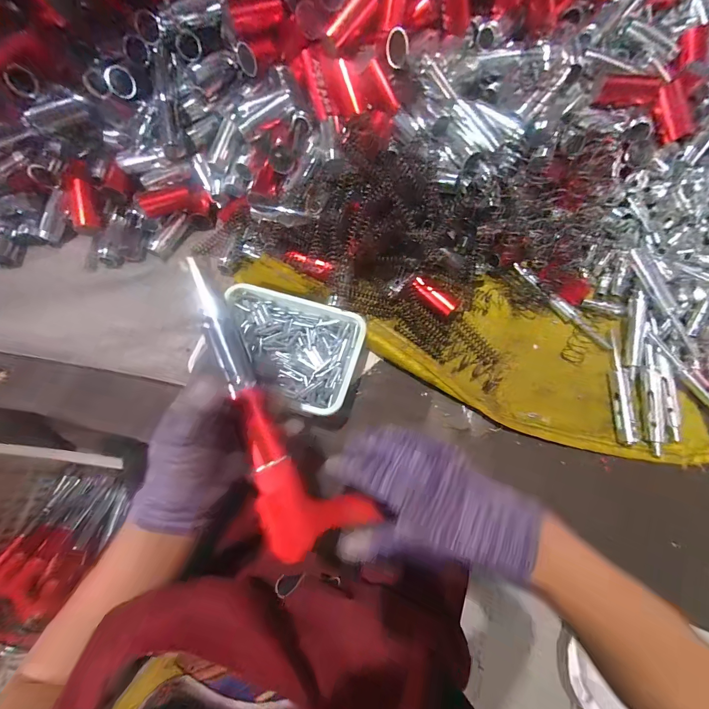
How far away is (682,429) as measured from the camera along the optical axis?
15.32 inches

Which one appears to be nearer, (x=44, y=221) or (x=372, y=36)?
(x=372, y=36)

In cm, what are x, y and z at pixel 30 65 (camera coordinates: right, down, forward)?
(-38.0, -33.8, 38.9)

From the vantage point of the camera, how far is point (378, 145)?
15.01 inches

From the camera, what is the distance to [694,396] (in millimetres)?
396

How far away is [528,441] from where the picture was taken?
1.243 ft

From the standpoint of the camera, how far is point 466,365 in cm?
40.8

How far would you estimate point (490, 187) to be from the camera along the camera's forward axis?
396mm

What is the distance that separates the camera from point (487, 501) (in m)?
0.23

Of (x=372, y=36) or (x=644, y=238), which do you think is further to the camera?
(x=644, y=238)

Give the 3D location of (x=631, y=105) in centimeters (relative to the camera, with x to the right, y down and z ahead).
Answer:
(33.4, -29.9, 40.5)

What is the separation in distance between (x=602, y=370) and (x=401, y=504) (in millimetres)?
334

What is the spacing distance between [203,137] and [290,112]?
0.416ft

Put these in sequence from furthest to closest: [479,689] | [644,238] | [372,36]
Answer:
1. [479,689]
2. [644,238]
3. [372,36]

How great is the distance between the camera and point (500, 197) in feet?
1.31

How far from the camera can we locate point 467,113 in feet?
1.23

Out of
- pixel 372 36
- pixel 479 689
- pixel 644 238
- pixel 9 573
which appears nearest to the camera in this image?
pixel 372 36

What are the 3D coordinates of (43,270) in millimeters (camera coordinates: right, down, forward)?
(-414, -110, 437)

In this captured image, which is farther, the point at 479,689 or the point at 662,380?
the point at 479,689

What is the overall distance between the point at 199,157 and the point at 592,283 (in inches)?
21.42

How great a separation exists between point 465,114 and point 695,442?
0.46 meters

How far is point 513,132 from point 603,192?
13.7 centimetres

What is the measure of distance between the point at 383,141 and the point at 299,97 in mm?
109
